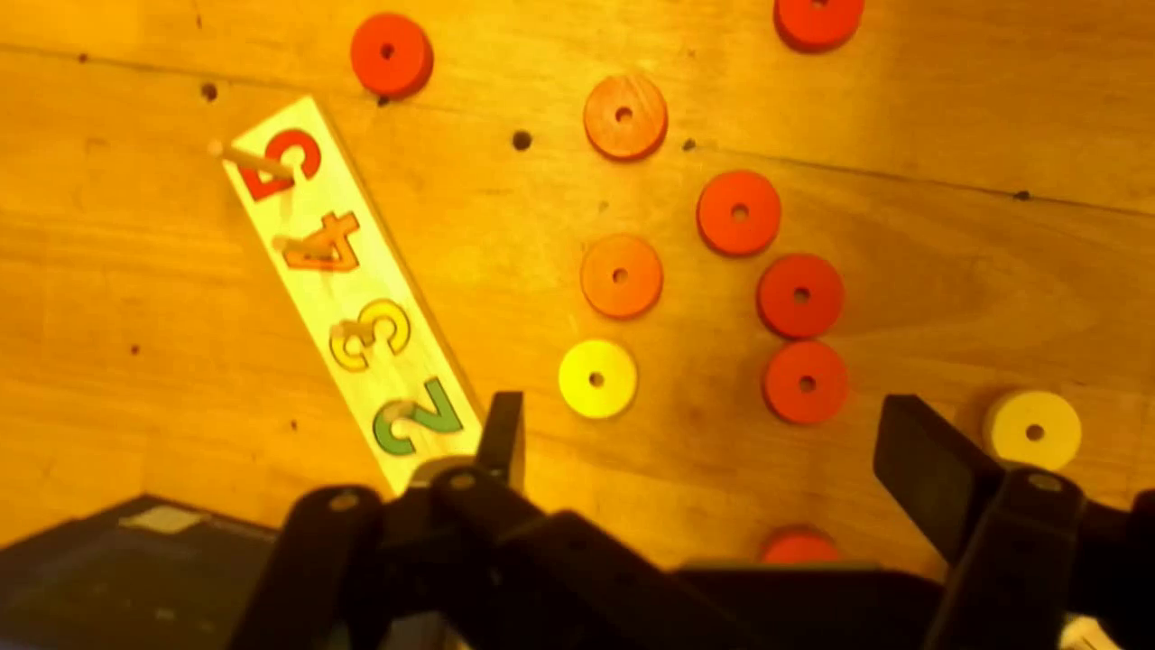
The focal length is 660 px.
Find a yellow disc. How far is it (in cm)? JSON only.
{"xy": [598, 398], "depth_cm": 30.2}
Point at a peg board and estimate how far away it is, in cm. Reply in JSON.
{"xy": [352, 280], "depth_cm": 31.0}
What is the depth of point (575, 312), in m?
0.311
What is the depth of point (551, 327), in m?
0.312
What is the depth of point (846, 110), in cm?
29.1
